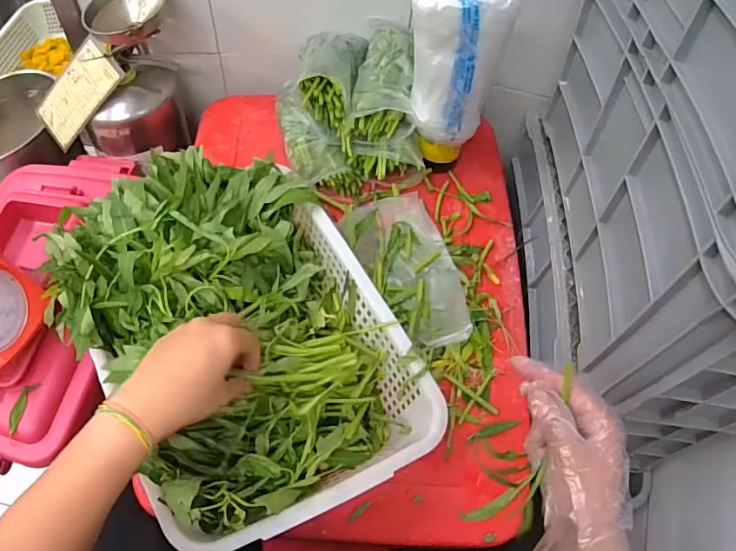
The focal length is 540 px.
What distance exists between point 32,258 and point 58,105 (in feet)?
0.909

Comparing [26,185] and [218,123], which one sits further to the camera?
[218,123]

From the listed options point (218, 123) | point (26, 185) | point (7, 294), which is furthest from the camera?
point (218, 123)

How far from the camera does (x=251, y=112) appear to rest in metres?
0.844

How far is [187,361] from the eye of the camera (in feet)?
1.321

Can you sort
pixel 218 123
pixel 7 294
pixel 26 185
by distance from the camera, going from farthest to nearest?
pixel 218 123 > pixel 26 185 > pixel 7 294

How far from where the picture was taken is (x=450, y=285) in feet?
2.280

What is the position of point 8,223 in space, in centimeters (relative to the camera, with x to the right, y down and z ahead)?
(-51.3, -10.0, 65.4)

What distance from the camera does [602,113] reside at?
59.2 centimetres

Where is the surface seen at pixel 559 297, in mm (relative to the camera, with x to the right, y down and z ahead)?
(256, 19, 682)

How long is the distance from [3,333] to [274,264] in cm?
34.0

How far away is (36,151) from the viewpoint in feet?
2.646

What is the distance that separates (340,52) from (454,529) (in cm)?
63.1

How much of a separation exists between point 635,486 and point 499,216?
574 millimetres

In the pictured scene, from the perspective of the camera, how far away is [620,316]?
0.525m

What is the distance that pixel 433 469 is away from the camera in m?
0.599

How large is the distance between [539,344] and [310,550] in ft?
1.382

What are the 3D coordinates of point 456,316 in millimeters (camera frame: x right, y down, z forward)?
(109, 47, 656)

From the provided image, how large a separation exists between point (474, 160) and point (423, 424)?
18.29 inches

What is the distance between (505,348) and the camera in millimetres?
677

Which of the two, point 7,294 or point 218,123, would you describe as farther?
point 218,123

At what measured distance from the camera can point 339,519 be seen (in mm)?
558
